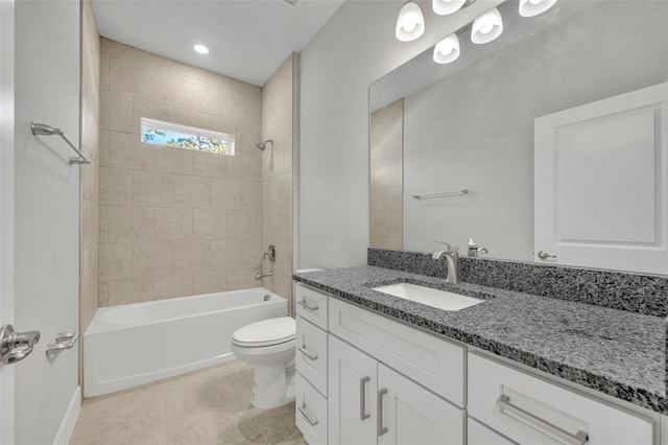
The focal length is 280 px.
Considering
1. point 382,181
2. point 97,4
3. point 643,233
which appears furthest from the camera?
point 97,4

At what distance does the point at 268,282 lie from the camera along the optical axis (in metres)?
3.19

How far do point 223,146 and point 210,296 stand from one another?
1657 millimetres

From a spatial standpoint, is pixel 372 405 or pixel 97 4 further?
pixel 97 4

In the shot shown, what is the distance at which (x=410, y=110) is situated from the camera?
1603mm

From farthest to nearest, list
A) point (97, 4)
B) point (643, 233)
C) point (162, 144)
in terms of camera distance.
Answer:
point (162, 144), point (97, 4), point (643, 233)

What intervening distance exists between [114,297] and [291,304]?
63.8 inches

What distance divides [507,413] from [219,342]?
2352 millimetres

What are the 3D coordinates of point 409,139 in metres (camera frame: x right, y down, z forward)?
(0.44, -0.48, 1.61)

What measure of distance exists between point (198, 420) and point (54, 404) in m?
0.71

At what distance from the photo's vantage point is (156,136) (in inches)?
110

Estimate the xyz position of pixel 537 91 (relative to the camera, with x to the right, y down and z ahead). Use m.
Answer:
(0.79, -0.51, 1.09)

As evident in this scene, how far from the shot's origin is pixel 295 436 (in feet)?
5.12

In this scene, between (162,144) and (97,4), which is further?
(162,144)

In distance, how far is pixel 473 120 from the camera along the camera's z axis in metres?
1.31

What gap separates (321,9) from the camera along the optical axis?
216 cm

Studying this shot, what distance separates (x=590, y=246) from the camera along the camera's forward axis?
3.11 feet

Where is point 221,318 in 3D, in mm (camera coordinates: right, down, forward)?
(-982, 836, 2432)

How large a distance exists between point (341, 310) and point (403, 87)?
4.28ft

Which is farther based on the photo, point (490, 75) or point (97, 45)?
point (97, 45)

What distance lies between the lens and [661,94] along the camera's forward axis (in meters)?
0.81

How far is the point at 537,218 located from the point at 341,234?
126 centimetres

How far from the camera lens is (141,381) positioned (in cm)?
208
